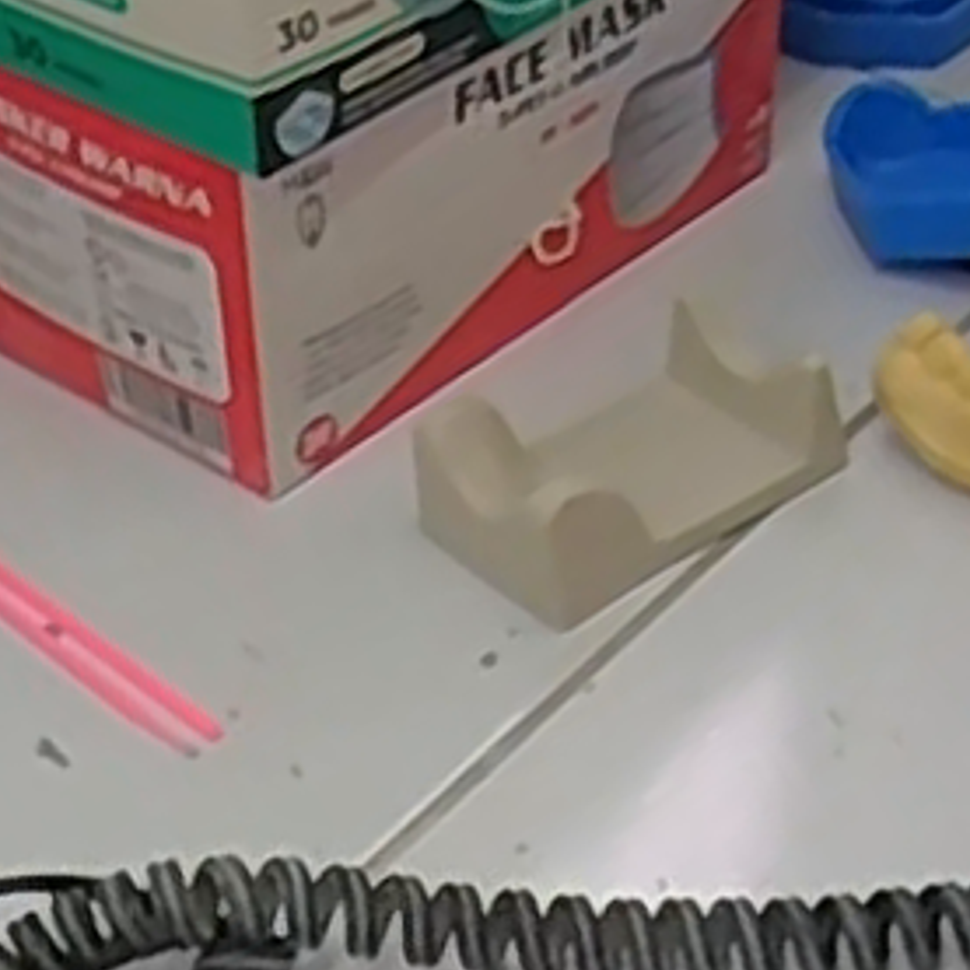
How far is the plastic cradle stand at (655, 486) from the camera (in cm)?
43.8
